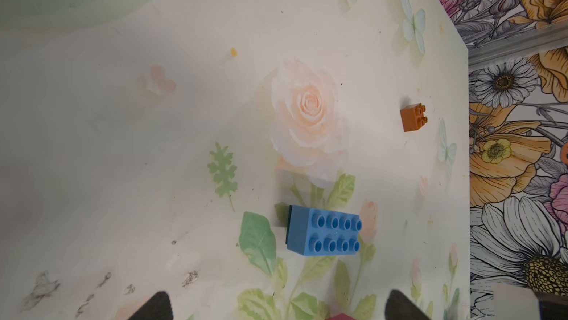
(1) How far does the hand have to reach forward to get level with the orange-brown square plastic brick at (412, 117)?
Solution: That'd be 29.0 cm.
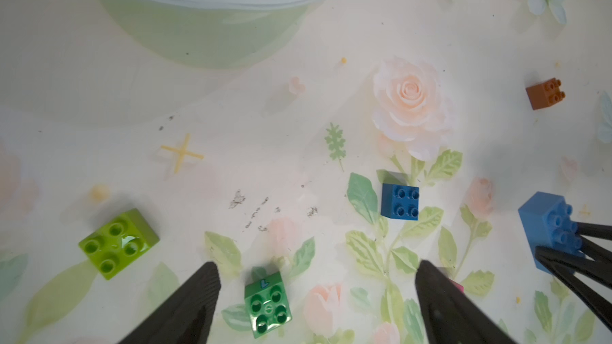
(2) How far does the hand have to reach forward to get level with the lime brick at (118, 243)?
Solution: That'd be 5.5 cm.
